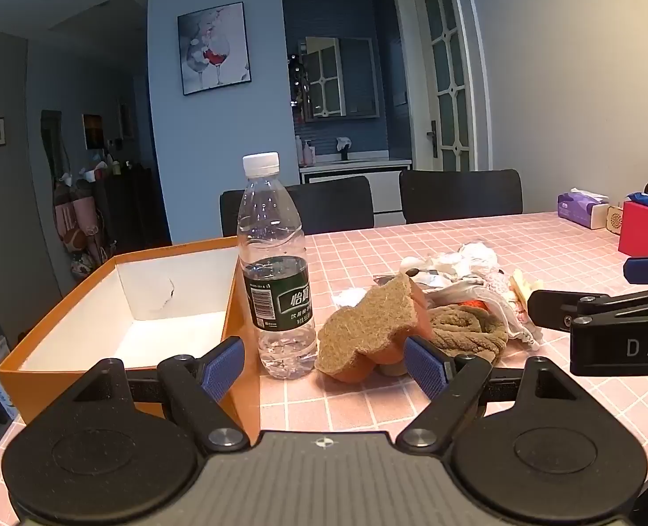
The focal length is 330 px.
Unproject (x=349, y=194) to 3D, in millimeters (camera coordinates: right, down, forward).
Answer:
(68, -183, 872)

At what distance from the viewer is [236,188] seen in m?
1.94

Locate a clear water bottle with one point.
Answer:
[274, 268]

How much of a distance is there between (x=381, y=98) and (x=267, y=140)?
108.8cm

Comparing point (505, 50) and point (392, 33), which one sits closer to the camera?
point (505, 50)

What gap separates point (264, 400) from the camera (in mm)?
308

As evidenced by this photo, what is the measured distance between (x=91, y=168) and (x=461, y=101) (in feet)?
9.89

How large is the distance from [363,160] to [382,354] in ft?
7.81

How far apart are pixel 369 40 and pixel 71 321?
8.921 feet

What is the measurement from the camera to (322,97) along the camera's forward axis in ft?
7.63

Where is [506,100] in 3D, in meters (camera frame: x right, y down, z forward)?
(0.746, -0.667, 1.091)

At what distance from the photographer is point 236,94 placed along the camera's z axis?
1733 millimetres

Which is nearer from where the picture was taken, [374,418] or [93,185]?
[374,418]

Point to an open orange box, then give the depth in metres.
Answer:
(114,321), 0.390 metres

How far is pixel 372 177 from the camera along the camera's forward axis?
210.0 centimetres

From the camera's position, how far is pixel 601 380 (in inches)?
9.67

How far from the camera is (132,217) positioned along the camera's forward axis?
2753 millimetres

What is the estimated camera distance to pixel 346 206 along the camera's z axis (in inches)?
34.31

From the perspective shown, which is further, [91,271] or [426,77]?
[91,271]

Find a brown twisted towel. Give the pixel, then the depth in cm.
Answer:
(467, 326), 31.4 cm
